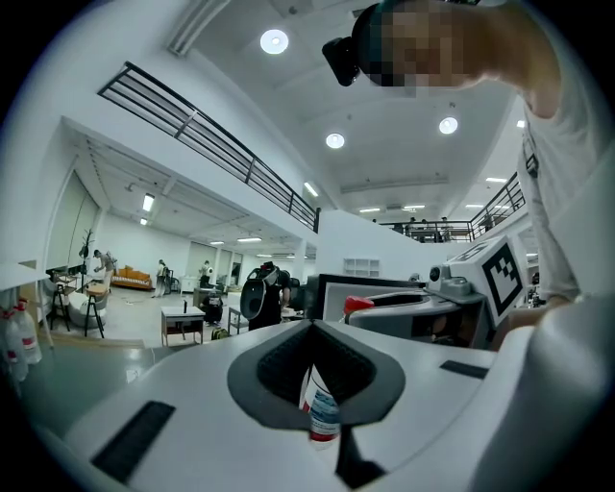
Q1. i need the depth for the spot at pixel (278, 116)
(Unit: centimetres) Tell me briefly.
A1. I'd say 276 cm.

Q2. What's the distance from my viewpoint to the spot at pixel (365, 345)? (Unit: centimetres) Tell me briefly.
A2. Around 6 cm.

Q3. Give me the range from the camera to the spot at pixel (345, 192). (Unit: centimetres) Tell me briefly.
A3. It's 565 cm away.

